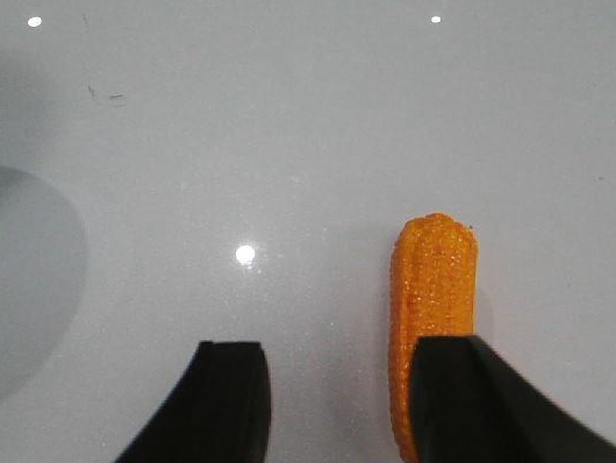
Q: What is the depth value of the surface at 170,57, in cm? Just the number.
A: 45.7
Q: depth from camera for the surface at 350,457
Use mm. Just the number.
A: 287
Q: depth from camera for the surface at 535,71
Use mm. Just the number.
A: 424
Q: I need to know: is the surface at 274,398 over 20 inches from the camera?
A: nope
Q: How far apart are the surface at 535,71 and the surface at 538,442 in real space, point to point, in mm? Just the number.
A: 399
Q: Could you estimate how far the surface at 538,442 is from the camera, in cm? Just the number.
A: 7.9
